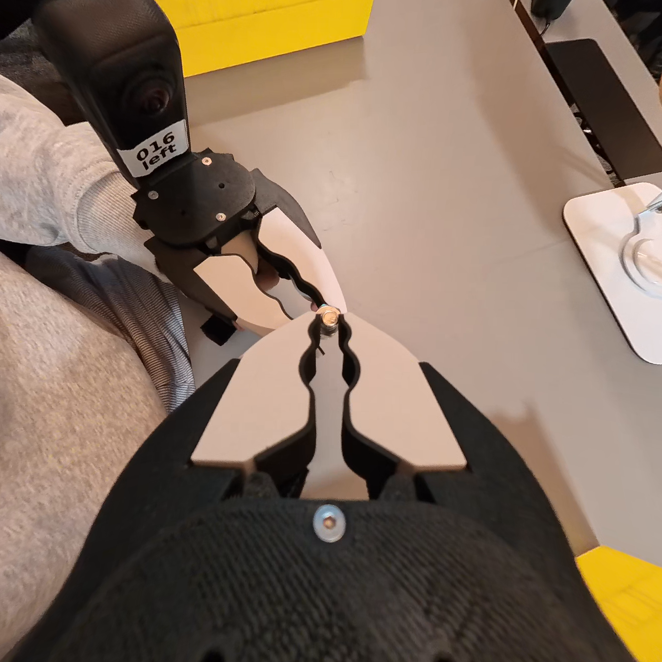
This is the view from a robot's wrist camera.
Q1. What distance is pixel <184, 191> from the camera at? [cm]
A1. 17.4 cm or so.

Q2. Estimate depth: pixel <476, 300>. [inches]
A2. Roughly 12.7 in.

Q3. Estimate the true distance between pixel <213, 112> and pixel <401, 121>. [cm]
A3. Around 24.4 cm.

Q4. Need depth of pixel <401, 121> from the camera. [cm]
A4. The depth is 37.3 cm.

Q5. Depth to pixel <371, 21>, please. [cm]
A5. 41.0 cm.

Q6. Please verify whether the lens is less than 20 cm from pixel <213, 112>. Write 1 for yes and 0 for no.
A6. 0

